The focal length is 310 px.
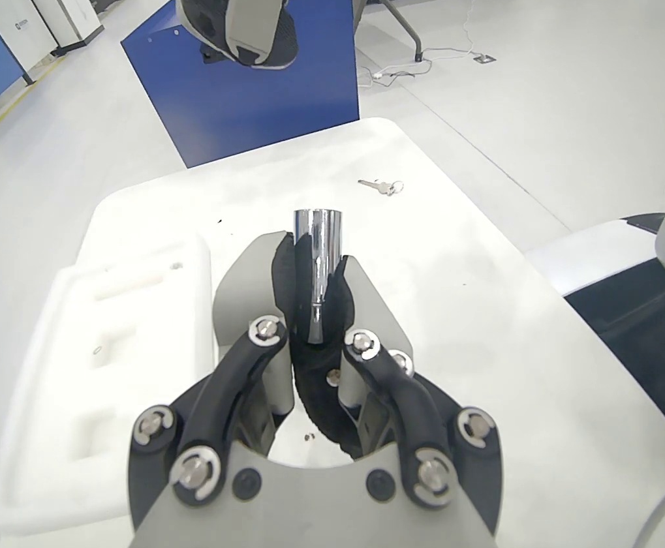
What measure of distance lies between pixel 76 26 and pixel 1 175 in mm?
4011

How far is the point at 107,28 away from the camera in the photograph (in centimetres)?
499.3

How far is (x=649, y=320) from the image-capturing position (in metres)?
0.589

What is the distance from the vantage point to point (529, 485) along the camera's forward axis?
0.238 metres

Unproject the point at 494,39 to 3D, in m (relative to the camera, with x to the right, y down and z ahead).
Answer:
(1.316, -1.898, 2.429)

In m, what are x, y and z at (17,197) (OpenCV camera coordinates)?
(-2.095, -0.504, 1.862)

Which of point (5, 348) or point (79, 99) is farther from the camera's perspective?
point (79, 99)

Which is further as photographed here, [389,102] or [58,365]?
[389,102]

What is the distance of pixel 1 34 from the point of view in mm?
3238

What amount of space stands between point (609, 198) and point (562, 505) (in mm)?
1518

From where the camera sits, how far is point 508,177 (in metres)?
1.426

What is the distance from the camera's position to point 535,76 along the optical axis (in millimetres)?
1980

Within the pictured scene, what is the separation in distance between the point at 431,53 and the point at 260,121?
2.467 m

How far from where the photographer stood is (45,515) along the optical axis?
8.92 inches

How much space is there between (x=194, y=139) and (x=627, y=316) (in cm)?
96.1

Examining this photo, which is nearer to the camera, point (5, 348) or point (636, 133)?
point (5, 348)

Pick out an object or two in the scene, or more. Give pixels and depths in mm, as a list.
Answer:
- chrome cylinder (319, 255): 114 mm
- key (380, 185): 488 mm
- blue cabinet (258, 90): 579 mm

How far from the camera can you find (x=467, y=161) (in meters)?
1.527
